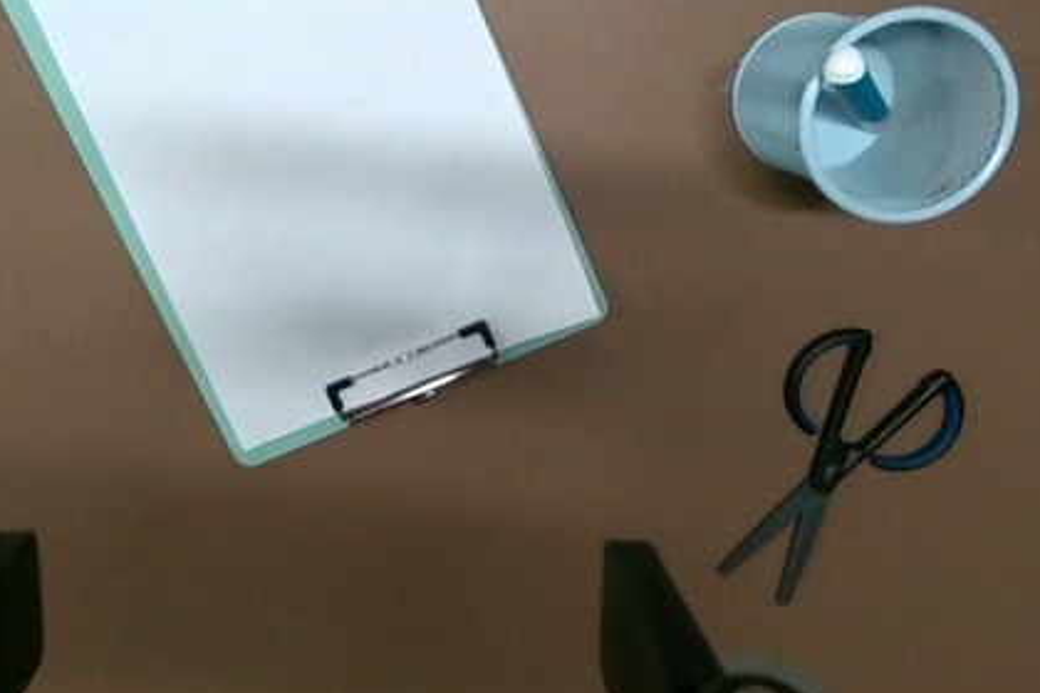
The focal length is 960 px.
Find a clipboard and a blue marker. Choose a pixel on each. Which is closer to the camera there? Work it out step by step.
Clipboard: pixel (251, 23), depth ≈ 49.0 cm
Blue marker: pixel (845, 73), depth ≈ 37.2 cm
Compare the depths: 37.2 < 49.0
Closer: blue marker
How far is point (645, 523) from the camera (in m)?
0.536
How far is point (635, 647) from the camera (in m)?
0.128
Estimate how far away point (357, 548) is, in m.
0.546
